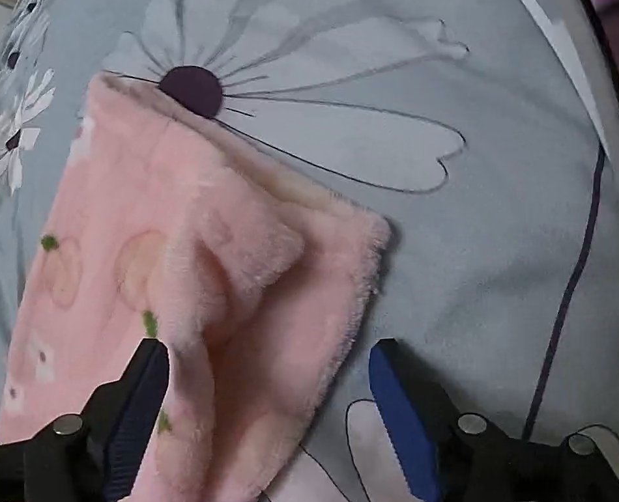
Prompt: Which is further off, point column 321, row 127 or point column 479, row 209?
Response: point column 321, row 127

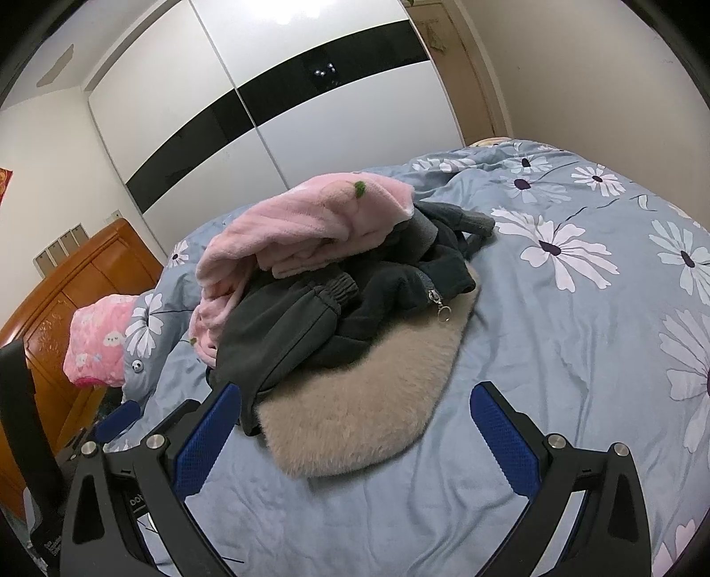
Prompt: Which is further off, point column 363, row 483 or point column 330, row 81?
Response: point column 330, row 81

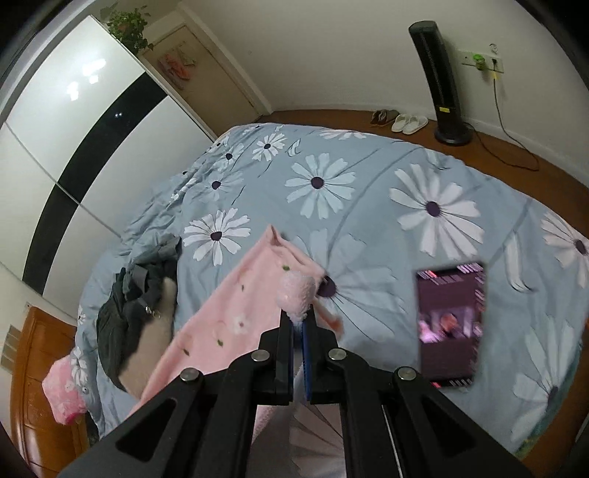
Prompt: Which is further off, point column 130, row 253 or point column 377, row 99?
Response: point column 377, row 99

